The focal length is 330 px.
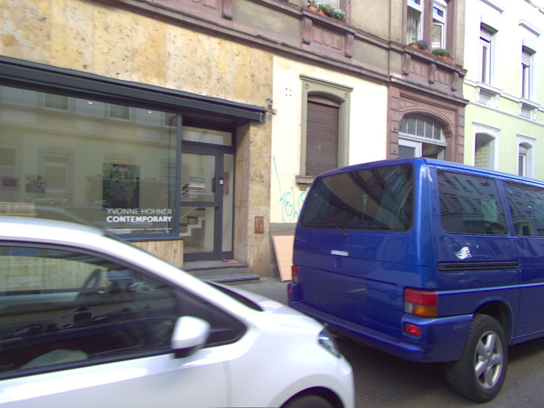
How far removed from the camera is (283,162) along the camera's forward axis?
22.0 feet

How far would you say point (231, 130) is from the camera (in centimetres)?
676

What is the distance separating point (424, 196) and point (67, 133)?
31.6 feet

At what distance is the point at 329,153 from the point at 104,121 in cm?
666

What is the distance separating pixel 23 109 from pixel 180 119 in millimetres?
5477

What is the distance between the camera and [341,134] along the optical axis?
25.0 feet

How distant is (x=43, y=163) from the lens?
28.8 ft

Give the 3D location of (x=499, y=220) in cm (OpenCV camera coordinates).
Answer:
(197, 13, 303)

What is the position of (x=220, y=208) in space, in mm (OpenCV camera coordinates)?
(-1055, 80, 6683)

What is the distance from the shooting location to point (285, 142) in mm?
6734

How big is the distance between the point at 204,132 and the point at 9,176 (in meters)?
5.24

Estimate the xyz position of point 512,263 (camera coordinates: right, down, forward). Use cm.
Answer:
(214, 51, 311)

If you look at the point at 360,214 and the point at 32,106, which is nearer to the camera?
the point at 360,214

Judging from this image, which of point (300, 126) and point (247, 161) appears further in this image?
point (300, 126)

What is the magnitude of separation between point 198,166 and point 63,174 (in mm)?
3763

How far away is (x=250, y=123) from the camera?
6.33 m

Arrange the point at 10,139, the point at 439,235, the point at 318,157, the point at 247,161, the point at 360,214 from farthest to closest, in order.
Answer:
the point at 10,139, the point at 318,157, the point at 247,161, the point at 360,214, the point at 439,235

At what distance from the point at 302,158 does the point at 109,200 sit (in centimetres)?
609

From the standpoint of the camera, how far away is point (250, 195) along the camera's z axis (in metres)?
6.31

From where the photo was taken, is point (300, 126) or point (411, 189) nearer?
point (411, 189)

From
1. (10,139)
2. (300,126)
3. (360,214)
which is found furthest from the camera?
(10,139)

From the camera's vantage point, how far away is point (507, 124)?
1189cm

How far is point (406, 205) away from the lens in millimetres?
2646
